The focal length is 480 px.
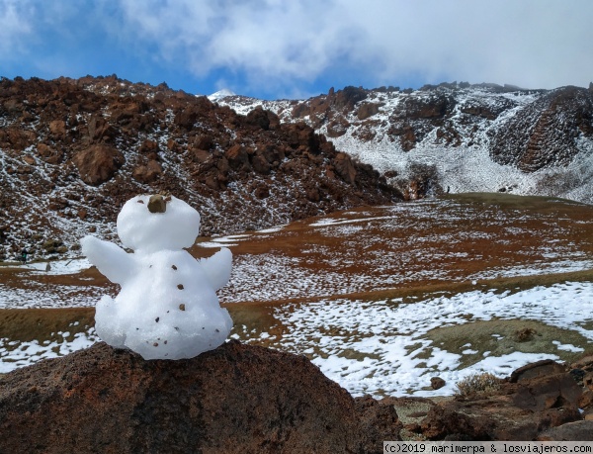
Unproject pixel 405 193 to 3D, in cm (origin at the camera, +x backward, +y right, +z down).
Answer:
(-7231, 1634, -503)

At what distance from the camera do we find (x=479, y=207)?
1700 inches

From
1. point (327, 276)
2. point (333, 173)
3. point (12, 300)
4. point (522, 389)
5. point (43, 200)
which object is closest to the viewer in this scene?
point (522, 389)

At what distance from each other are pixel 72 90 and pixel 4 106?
7.32 meters

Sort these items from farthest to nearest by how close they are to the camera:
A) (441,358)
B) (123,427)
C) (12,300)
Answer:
(12,300), (441,358), (123,427)

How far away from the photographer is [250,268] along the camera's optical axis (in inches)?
947

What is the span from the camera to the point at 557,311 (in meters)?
11.9

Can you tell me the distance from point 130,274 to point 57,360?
85 centimetres

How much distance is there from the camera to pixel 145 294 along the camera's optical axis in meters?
3.29

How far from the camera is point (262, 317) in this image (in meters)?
15.1

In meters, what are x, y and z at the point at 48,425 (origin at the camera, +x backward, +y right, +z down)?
(-3.01, -1.54, 1.24)

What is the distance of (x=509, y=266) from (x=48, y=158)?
33.9 meters

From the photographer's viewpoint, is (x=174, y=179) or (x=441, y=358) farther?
(x=174, y=179)

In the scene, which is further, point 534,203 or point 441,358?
point 534,203

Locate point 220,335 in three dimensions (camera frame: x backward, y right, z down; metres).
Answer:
(-3.33, -0.52, 0.75)

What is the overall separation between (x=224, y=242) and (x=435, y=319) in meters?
20.4

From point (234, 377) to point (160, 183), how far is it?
3744 cm

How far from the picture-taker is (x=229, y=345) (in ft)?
11.5

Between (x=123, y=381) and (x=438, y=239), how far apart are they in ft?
94.8

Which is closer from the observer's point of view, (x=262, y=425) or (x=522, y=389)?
(x=262, y=425)

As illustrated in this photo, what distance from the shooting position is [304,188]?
44500mm

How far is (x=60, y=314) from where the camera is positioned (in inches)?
594

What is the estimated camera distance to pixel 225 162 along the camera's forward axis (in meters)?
43.2
